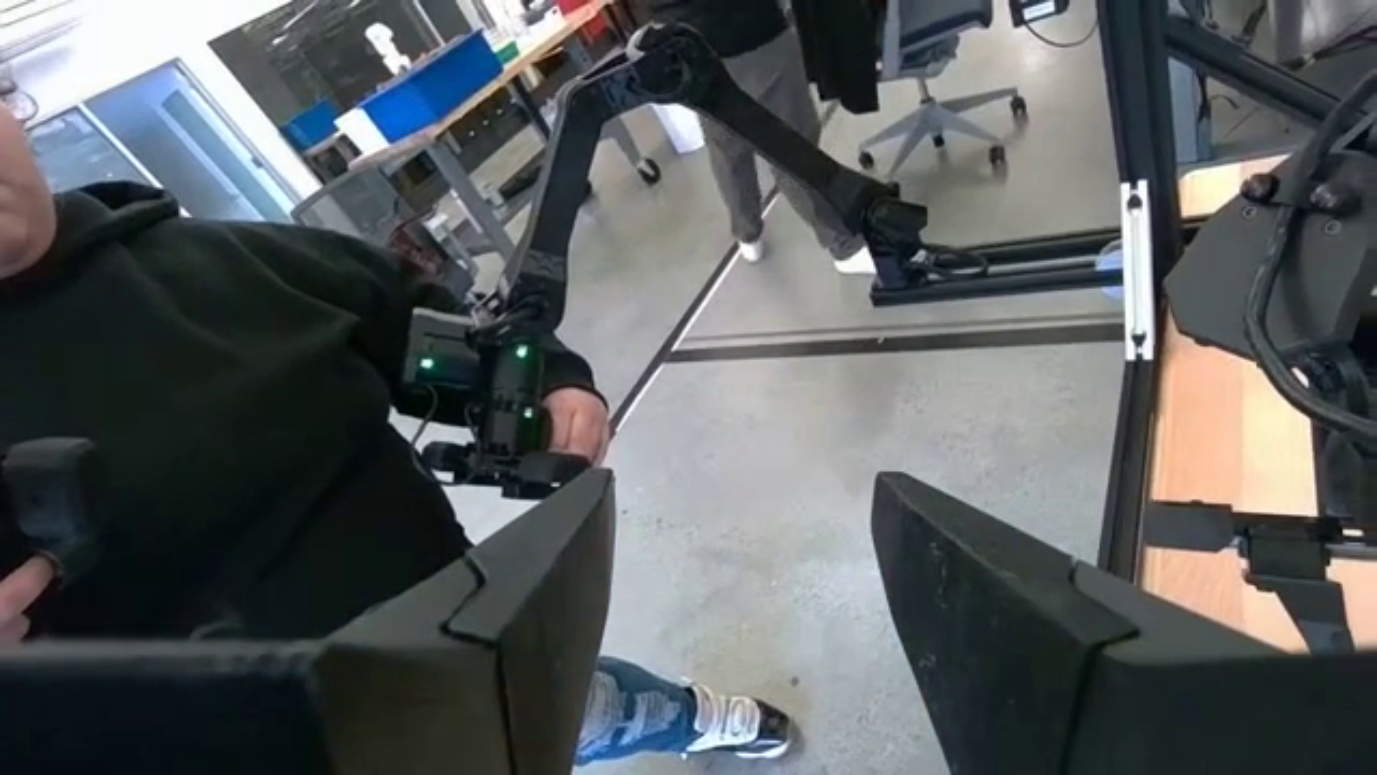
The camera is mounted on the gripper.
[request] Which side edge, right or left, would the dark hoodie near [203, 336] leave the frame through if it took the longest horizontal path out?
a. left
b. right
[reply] b. right
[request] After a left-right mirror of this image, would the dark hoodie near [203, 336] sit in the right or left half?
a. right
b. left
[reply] a. right
